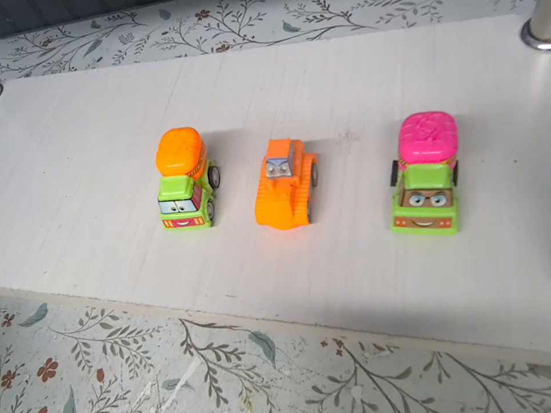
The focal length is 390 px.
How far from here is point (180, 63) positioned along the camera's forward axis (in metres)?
0.322

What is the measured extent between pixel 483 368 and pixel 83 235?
25.5 cm

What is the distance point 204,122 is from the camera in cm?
27.9

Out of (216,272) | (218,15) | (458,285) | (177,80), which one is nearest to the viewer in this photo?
(458,285)

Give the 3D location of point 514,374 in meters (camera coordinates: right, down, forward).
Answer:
(0.129, 0.086, 0.211)

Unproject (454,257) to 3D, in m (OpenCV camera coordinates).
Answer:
(0.083, 0.023, 0.186)

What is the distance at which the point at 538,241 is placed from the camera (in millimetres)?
181

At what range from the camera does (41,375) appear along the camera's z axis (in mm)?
276

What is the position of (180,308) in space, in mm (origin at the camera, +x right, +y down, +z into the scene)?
(-52, 53, 206)

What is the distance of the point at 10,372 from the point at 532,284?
1.150 ft

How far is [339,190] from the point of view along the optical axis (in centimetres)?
22.1

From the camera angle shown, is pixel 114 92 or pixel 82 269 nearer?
pixel 82 269

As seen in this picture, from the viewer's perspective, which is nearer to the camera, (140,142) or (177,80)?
(140,142)

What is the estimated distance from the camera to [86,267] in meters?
0.236

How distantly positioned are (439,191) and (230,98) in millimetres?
164

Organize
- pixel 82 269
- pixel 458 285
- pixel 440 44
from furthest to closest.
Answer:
pixel 440 44
pixel 82 269
pixel 458 285

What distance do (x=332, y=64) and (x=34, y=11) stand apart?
546 millimetres

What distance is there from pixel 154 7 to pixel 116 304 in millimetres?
416

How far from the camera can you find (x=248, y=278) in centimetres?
20.6

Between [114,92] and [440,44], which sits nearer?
[440,44]

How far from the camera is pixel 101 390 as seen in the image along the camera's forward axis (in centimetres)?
25.9

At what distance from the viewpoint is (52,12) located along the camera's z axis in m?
0.595

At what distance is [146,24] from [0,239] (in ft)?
1.077
